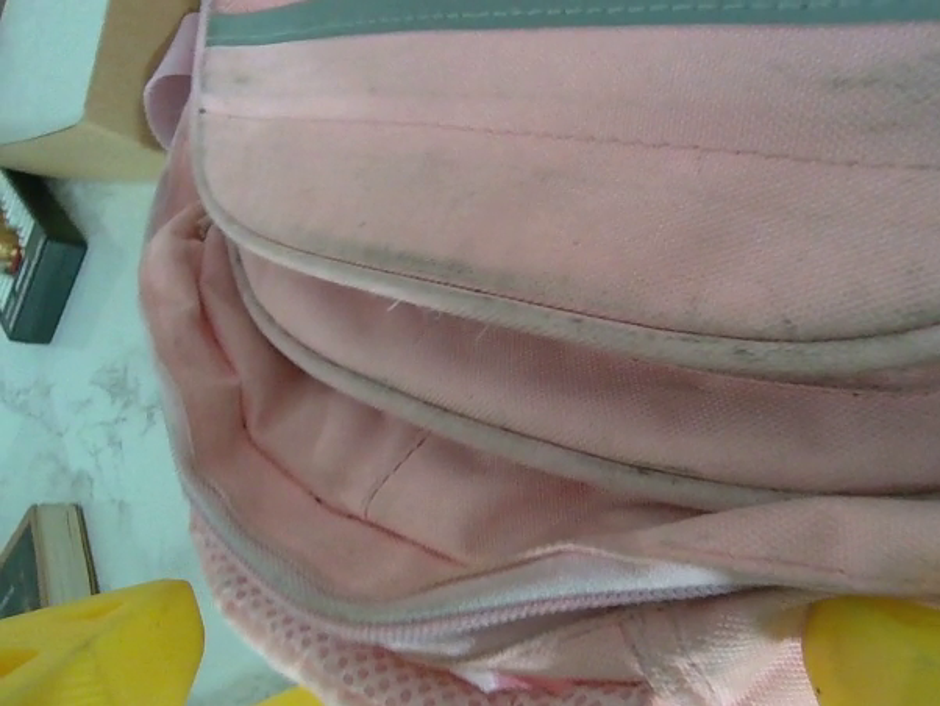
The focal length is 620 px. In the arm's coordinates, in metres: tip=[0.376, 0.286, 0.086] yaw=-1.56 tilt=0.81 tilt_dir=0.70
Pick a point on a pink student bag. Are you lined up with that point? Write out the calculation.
Pink student bag: pixel (573, 320)
Where the gripper would land if it went straight down: (503, 617)
Offset right in the image ≈ 0.011 m
Offset up in the image ≈ 0.046 m
Image right, in the arm's axes = (cos(yaw), sin(yaw)) = (cos(-1.56), sin(-1.56)) = (0.011, -1.000)
Image up, in the arm's axes = (-sin(yaw), cos(yaw)) = (1.000, 0.011)
Move = offset right × image right + offset up × image up = 0.011 × (0.011, -1.000) + 0.046 × (1.000, 0.011) = (0.046, -0.010) m
New position = tip + move = (0.376, 0.286) + (0.046, -0.010) = (0.422, 0.276) m
Length of the move = √(0.046² + (-0.010)²) = 0.047 m
Lined up (within 0.02 m)? 0.047 ≥ 0.02, so no
